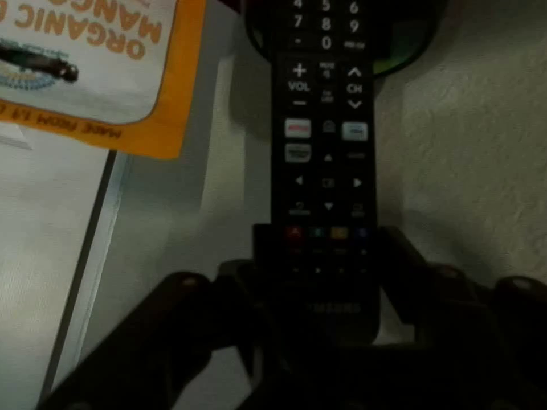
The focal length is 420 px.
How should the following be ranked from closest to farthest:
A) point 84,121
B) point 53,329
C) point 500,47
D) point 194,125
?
1. point 84,121
2. point 500,47
3. point 194,125
4. point 53,329

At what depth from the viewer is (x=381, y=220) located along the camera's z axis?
0.237m

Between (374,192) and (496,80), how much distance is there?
0.317 feet

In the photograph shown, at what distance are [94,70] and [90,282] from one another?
1.695 feet

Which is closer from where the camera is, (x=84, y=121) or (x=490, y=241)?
(x=84, y=121)

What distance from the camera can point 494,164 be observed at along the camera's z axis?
197 millimetres

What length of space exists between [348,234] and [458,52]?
0.134 m

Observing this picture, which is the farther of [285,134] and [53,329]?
[53,329]

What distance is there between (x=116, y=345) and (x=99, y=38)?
0.484 ft

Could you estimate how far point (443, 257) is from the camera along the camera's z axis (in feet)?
0.670

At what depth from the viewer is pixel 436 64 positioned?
0.238 meters

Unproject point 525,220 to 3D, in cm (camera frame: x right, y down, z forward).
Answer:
(10.4, 0.6, 18.1)

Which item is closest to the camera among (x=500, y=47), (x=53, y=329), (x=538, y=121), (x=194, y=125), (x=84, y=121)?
(x=84, y=121)

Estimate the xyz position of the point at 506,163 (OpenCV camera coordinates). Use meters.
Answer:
(0.103, -0.018, 0.193)

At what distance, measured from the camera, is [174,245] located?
441 millimetres

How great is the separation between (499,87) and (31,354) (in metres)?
0.687

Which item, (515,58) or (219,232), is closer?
(515,58)

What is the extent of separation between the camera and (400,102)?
251 mm

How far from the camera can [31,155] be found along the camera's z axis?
65.9 centimetres

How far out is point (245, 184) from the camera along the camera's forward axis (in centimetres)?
36.1

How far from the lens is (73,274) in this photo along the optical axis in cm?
65.2

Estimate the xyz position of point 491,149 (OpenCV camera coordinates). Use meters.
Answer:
(0.100, -0.026, 0.201)

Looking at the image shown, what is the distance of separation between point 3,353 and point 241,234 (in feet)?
1.631
